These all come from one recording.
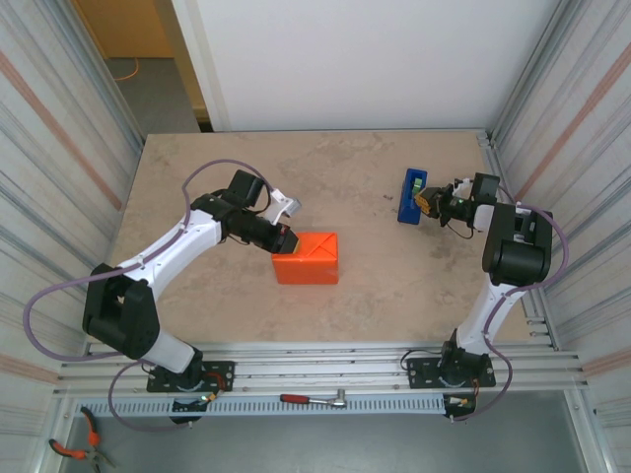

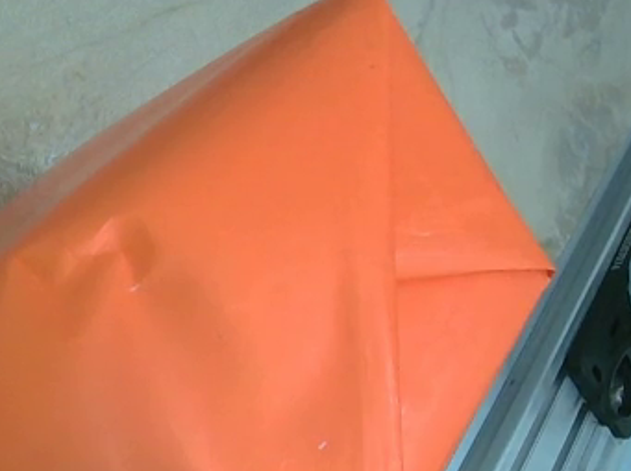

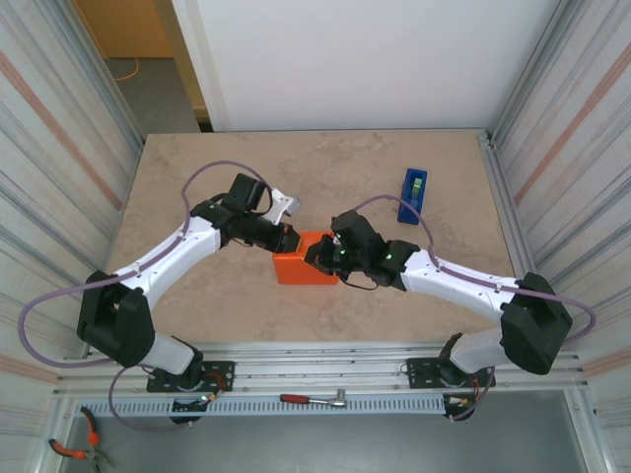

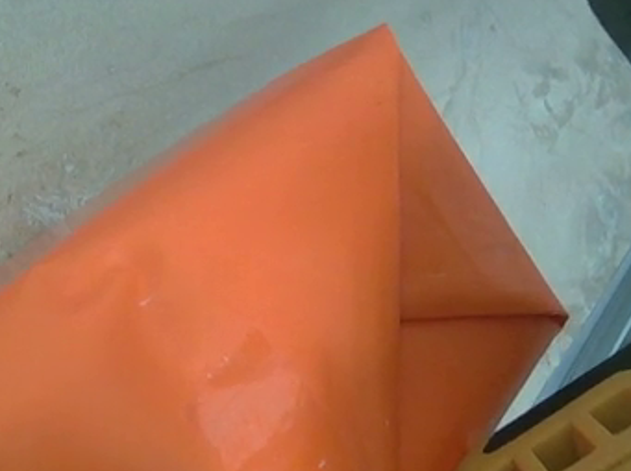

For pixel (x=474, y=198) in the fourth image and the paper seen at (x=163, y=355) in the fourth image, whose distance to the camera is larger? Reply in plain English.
I think pixel (x=474, y=198) in the fourth image.
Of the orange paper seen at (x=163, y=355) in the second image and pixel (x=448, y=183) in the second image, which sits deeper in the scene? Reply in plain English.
Farther: pixel (x=448, y=183) in the second image
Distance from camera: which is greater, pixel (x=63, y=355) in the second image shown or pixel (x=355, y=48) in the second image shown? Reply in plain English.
The more distant is pixel (x=355, y=48) in the second image shown.
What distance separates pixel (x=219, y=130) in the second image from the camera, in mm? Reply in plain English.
Approximately 97 mm.
